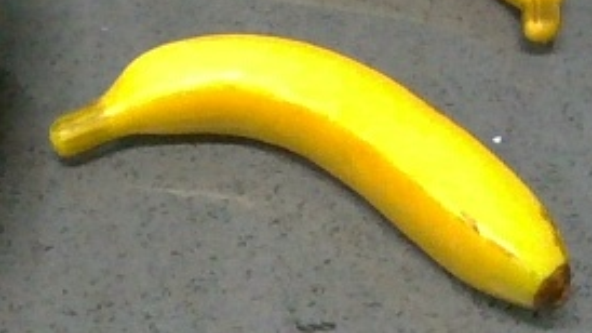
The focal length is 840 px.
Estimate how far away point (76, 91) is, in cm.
37.9
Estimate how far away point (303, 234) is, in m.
0.307
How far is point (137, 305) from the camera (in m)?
0.280
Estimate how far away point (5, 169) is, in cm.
33.5
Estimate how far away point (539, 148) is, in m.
0.345
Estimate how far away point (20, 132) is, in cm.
35.5
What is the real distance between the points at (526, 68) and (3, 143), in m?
0.240
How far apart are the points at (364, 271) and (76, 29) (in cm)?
20.2
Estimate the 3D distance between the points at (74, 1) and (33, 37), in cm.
3.6
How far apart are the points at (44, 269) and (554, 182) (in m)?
0.196
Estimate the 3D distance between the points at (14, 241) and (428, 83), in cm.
19.4
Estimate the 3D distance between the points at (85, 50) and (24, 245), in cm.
12.4
